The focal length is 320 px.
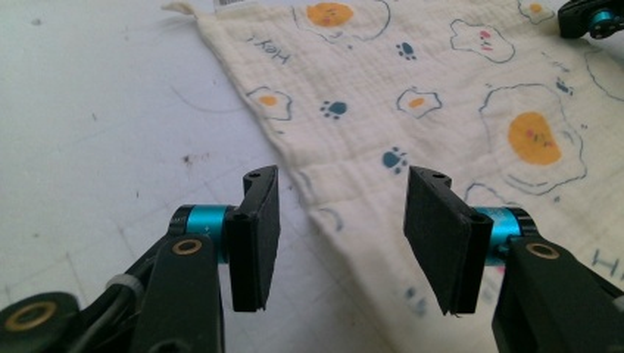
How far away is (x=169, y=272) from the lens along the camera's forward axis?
0.198 feet

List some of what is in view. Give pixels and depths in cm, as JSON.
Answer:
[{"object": "cloth", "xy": [442, 94], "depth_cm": 21.0}]

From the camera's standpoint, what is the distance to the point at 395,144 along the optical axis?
0.588ft

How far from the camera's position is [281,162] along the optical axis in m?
0.163

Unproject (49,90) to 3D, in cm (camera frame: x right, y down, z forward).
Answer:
(-14.4, -4.7, 17.3)

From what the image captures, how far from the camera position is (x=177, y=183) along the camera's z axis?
0.149 m

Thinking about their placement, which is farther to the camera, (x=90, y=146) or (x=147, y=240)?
(x=90, y=146)

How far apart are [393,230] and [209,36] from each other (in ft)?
0.581

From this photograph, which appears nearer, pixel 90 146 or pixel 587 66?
pixel 90 146

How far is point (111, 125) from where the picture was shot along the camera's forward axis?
0.539ft

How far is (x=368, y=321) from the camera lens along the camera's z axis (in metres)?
0.124

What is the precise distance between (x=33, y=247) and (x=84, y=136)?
59mm

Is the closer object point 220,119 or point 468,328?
point 468,328

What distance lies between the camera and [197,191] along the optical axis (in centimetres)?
14.8

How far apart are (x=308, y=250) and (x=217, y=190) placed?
0.051 m

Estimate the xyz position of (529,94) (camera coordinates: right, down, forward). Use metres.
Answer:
(0.152, -0.057, 0.222)

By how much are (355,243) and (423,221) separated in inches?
2.03

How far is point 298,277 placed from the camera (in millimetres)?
131
